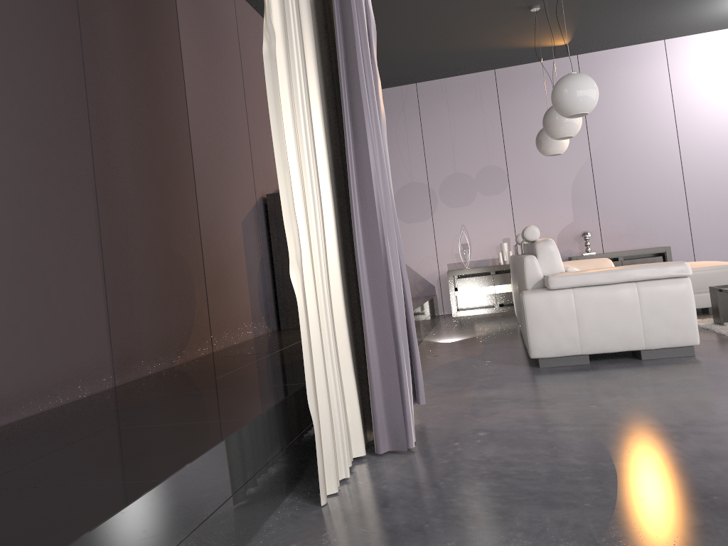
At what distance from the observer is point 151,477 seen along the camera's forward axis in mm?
1381

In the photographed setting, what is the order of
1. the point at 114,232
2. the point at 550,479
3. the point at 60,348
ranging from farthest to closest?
the point at 114,232
the point at 60,348
the point at 550,479

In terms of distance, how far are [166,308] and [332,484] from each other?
1.73m

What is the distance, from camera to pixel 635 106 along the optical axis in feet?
24.8

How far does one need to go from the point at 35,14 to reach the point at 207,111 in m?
1.60

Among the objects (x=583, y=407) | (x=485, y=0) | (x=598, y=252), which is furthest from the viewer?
(x=598, y=252)

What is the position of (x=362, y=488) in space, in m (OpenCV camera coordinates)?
(0.00, 0.79, 2.02)

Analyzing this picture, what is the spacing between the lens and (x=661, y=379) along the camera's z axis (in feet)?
10.0

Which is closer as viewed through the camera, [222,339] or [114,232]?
[114,232]

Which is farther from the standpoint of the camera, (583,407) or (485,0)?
(485,0)

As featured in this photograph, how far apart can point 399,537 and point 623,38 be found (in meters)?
7.10

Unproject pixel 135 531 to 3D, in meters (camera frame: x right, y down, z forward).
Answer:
(-0.45, 0.56, 1.23)

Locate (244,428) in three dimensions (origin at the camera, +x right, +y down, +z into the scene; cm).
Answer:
(-34, 52, 177)

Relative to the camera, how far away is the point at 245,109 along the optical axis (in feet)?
16.0

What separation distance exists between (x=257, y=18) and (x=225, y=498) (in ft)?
15.2

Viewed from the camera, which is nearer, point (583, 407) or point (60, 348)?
point (60, 348)

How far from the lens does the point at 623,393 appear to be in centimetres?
287

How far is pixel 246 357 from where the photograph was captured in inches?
134

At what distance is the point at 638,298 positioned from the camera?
357 cm

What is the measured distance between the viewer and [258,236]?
4808mm

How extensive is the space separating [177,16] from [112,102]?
3.57 ft

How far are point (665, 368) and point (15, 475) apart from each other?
3.00 meters

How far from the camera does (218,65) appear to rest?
446cm
